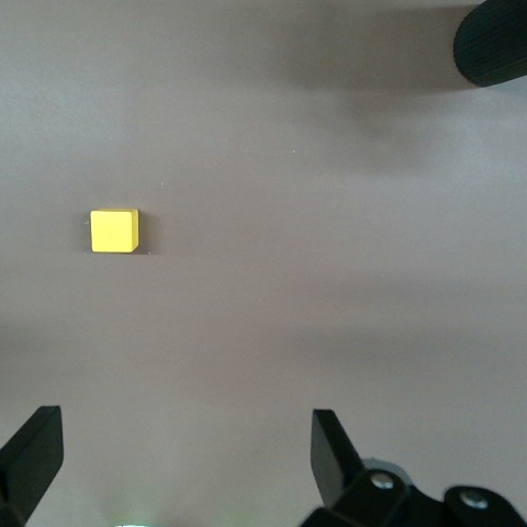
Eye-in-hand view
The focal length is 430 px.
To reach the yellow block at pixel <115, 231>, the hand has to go left.
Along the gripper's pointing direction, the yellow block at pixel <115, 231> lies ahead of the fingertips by 13.9 inches.
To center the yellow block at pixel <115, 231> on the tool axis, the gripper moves 4.3 inches to the left and 2.4 inches up.
